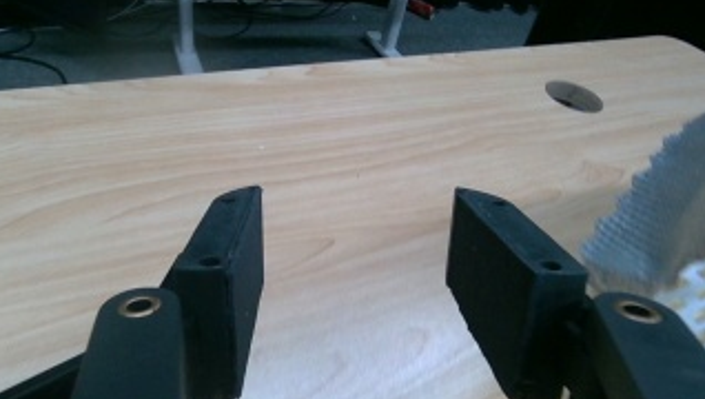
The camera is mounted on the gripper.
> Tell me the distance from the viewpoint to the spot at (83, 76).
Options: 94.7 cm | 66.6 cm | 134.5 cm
134.5 cm
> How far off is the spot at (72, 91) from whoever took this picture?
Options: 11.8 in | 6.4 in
11.8 in
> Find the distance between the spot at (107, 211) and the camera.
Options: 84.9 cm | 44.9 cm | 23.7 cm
23.7 cm
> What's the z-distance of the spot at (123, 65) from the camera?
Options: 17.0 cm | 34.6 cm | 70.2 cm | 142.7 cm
142.7 cm
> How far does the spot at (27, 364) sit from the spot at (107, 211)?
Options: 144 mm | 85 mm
85 mm
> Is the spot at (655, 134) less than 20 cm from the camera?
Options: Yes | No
No
